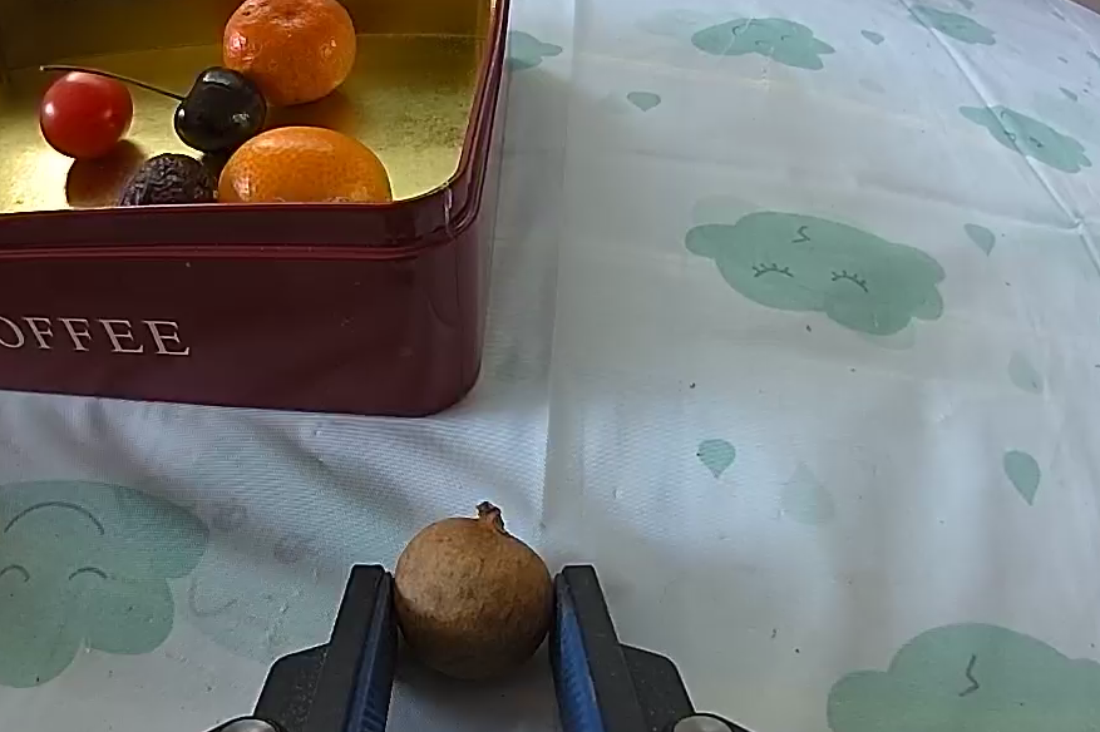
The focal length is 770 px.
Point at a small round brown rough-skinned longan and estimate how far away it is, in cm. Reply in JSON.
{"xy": [472, 594], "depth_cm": 10.9}
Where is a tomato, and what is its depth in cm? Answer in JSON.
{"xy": [88, 108], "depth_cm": 20.6}
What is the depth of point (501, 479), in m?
0.146
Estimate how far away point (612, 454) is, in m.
0.149
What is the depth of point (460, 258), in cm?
13.2
